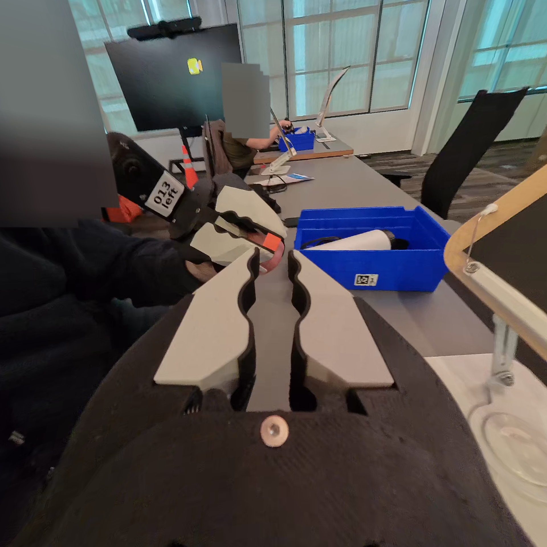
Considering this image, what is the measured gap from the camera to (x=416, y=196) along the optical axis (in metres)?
2.72

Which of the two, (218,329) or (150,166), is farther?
(150,166)

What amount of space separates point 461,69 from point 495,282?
5.53 meters

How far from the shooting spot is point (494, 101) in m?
0.88

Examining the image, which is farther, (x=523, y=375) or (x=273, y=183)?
(x=273, y=183)

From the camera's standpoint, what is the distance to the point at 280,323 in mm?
423

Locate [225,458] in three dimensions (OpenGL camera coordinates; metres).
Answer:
(-0.009, -0.037, -0.045)

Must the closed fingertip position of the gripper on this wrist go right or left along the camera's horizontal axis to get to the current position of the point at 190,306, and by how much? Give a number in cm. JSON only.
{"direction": "left", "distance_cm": 3.2}

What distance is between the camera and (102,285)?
389 millimetres

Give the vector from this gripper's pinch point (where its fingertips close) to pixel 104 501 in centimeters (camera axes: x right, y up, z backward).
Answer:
(-3.0, -5.5, 11.2)

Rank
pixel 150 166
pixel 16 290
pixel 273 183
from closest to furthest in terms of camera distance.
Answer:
pixel 150 166
pixel 16 290
pixel 273 183

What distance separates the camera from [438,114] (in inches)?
160.65

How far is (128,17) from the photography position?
3.67 metres

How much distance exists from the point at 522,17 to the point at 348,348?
635.5 centimetres

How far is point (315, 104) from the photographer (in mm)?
4339

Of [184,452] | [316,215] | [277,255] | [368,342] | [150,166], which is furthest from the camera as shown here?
[316,215]

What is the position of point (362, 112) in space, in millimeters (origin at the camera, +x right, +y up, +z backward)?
(1696, 3068, -4386)

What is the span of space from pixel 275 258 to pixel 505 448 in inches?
12.44

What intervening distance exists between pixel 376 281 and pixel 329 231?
0.21m

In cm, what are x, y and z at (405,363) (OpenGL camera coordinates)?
(3.9, -2.7, -6.8)

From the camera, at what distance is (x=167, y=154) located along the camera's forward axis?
4527 mm

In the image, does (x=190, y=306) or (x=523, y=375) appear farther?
(x=523, y=375)

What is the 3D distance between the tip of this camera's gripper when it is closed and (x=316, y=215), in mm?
477

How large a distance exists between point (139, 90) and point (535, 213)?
424.5 centimetres

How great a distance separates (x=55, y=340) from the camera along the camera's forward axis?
26.7 cm

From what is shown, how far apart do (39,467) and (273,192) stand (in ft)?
3.61

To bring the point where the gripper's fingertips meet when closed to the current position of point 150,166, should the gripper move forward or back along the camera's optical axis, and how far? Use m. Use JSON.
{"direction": "forward", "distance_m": 0.056}
